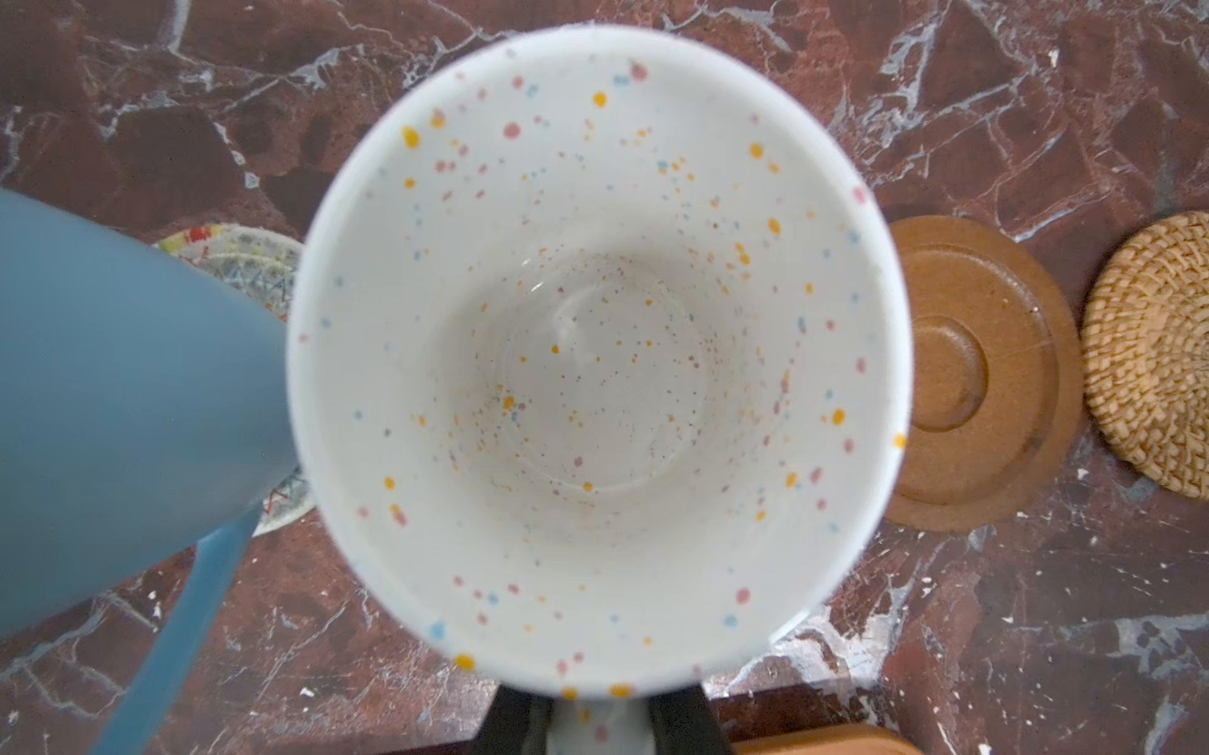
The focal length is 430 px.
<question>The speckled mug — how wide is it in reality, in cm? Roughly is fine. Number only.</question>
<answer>9</answer>
